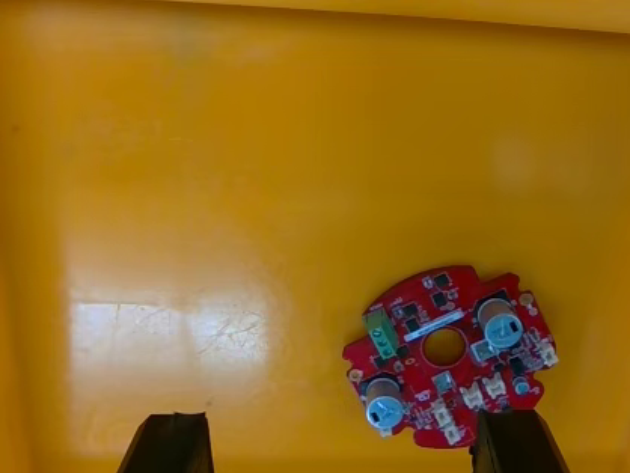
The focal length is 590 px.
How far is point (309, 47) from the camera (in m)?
0.221
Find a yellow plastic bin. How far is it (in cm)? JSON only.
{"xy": [255, 23], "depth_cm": 21.6}
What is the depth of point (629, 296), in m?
0.273
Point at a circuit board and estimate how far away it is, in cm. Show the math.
Pixel: (430, 354)
Edges: (363, 400), (540, 311)
Size in pixels = √((540 - 363)² + (400 - 311)²) = 198 px
True size ≈ 8.8 cm
Depth = focal length × true size / size in pixels = 590 × 8.8 / 198 = 26.2 cm
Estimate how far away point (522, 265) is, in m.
0.262
